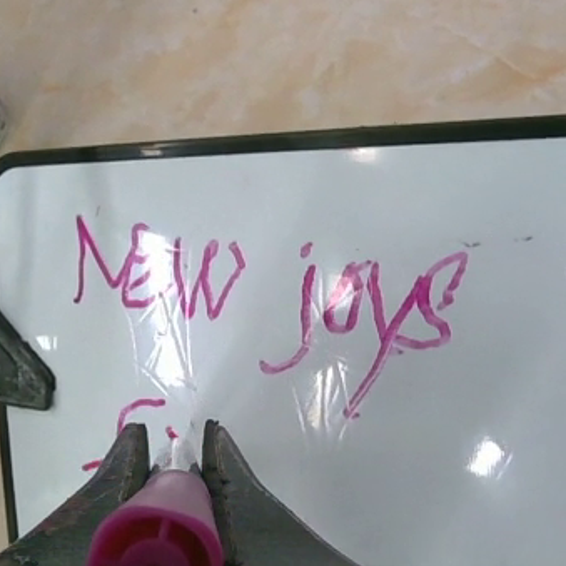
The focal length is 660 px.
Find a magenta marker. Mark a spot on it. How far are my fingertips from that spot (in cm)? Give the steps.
Where the fingertips would meet: pixel (182, 438), depth ≈ 14.9 cm
Magenta marker: pixel (156, 560), depth ≈ 6.4 cm
Forward = object depth - fingertip depth = 6.4 - 14.9 = -8.5 cm
Right of the fingertips ≈ 0.0 cm
Down from the fingertips ≈ 0.1 cm
Total distance = √(forward² + right² + down²) = √((-8.5)² + 0.0² + 0.1²) = 8.5 cm
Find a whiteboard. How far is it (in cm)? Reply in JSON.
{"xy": [453, 339], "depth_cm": 18.5}
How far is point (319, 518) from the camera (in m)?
0.216
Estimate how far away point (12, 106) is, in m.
0.500
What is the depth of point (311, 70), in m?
0.397
